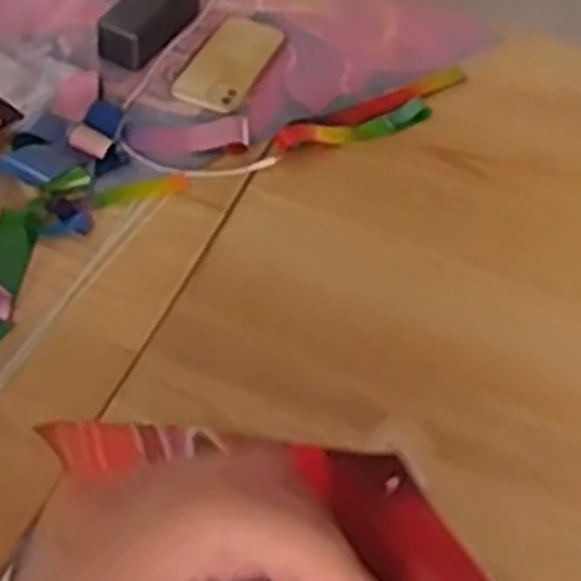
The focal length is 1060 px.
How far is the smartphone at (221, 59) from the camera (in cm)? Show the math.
Edges: (257, 21), (198, 106)
True size parallel to the image plane ≈ 11.3 cm
Apparent size = sqrt((257 - 198)^2 + (106 - 21)^2) = 103 px
Depth = focal length * true size / apparent size = 1060 * 11.3 / 103 = 116.3 cm
